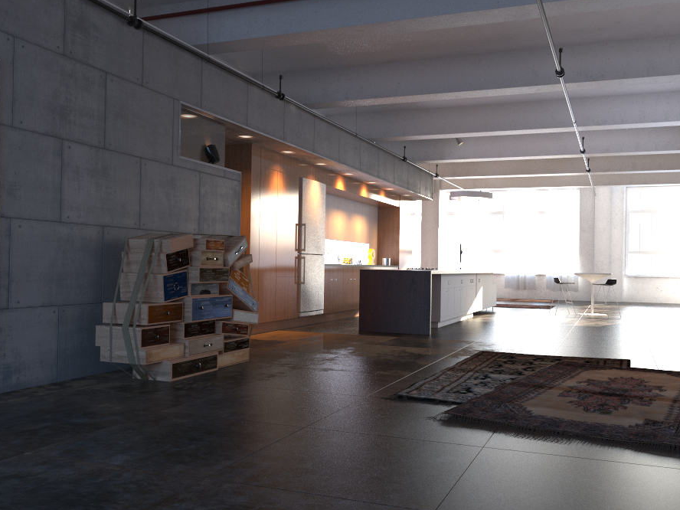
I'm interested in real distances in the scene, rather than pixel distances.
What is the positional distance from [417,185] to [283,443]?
1240cm

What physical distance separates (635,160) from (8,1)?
49.1 feet

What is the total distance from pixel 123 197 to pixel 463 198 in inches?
426

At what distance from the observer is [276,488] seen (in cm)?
303

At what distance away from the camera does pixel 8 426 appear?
414 cm

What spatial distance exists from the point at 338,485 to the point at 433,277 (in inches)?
329

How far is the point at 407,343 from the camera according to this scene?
29.3ft

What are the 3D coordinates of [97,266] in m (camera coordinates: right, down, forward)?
(-2.17, 0.11, 6.11)

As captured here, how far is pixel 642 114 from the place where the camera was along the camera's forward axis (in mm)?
11199

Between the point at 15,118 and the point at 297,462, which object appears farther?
the point at 15,118

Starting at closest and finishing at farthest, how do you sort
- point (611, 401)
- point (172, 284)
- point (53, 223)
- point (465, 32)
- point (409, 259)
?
point (611, 401), point (53, 223), point (172, 284), point (465, 32), point (409, 259)

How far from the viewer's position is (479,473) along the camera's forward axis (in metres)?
3.28

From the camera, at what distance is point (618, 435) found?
3.99 m

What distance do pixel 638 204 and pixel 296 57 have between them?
52.5 ft

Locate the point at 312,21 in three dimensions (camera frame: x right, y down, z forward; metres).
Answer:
(-0.29, -2.45, 7.15)

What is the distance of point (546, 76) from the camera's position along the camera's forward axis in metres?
9.02

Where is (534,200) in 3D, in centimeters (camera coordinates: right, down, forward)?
(662, -187, 2299)

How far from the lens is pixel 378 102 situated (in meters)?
10.2

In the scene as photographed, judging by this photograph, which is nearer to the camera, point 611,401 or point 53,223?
point 611,401

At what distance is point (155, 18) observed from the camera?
7787mm

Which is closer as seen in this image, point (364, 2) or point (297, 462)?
point (297, 462)

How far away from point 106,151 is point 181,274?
4.33ft

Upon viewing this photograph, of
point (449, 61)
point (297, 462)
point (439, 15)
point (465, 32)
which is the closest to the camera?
point (297, 462)
